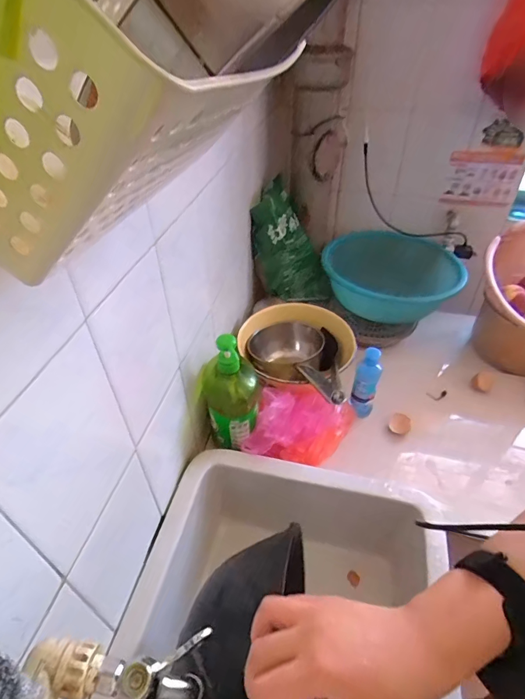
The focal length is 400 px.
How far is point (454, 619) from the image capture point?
0.898ft

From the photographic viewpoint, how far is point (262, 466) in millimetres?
670

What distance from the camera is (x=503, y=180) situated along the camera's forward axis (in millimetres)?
964

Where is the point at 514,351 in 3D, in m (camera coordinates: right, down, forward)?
(0.581, 0.005, 0.922)

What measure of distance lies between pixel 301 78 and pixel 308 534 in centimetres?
90.3

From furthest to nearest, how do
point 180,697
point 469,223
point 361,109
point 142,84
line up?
point 469,223 → point 361,109 → point 180,697 → point 142,84

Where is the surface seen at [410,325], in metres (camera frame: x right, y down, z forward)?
(0.365, -0.060, 0.986)

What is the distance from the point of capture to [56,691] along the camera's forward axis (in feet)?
0.96

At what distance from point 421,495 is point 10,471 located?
0.58 m

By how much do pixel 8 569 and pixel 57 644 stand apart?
70 mm

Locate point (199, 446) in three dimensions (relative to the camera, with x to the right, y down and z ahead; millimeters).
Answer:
(-110, 170, 695)

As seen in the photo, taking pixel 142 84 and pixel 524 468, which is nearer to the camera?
pixel 142 84

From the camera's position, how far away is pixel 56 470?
35.5 centimetres

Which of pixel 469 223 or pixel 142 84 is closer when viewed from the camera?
pixel 142 84

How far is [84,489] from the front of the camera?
0.41 metres

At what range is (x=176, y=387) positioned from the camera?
61.1cm

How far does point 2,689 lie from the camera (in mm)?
262

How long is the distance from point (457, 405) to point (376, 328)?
0.26 m

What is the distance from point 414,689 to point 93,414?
339 millimetres

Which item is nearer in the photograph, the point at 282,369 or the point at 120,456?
the point at 120,456

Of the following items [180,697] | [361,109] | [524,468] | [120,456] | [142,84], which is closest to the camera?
[142,84]

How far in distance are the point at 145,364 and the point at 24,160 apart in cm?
40.1

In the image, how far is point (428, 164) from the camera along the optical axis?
97.4 centimetres
